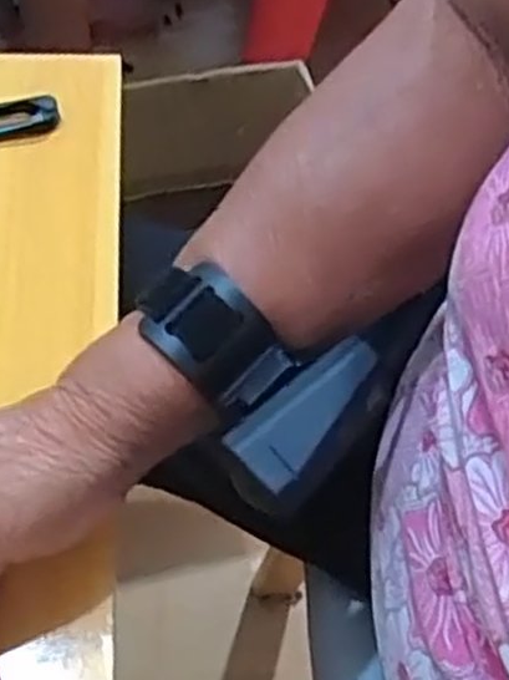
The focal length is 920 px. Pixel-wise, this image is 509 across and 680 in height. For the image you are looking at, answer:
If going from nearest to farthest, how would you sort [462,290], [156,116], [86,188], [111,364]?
[462,290] → [111,364] → [86,188] → [156,116]

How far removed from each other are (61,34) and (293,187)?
1.02m

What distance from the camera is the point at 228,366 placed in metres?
0.34

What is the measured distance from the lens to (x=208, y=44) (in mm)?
1378

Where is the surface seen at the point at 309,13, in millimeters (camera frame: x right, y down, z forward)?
(61, -374, 1169)

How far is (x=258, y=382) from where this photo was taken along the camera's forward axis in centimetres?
34.3

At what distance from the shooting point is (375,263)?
35.1 cm

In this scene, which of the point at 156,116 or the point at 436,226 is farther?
the point at 156,116

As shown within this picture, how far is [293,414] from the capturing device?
1.105 ft

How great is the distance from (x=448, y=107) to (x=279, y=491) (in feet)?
0.48

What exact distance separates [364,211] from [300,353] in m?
0.06

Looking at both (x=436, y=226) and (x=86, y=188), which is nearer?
(x=436, y=226)

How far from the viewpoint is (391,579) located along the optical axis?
0.37 metres

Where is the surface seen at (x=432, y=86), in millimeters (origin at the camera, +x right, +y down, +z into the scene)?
(61, -85, 342)

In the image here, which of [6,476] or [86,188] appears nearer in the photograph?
[6,476]

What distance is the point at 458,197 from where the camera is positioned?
1.154ft

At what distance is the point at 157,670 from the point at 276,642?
119 mm

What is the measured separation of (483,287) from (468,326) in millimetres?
15

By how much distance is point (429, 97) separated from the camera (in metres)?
0.34

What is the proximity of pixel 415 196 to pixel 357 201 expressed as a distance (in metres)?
0.02

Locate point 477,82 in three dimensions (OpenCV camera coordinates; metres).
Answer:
(0.076, -0.086, 0.344)

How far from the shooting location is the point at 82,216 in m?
0.47

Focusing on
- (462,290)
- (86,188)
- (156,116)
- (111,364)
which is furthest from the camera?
(156,116)
